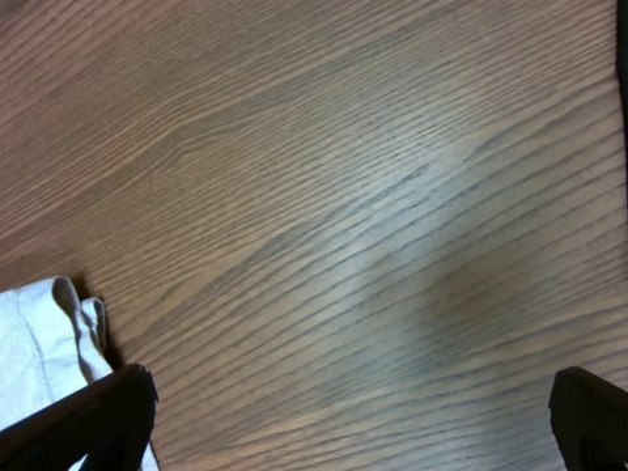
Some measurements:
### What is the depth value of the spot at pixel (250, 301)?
0.302 m

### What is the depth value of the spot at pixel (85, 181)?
0.339 m

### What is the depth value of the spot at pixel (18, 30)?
0.355 m

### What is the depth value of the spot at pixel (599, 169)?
0.239 m

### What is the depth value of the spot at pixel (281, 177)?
0.295 m

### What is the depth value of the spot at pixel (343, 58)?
0.283 m

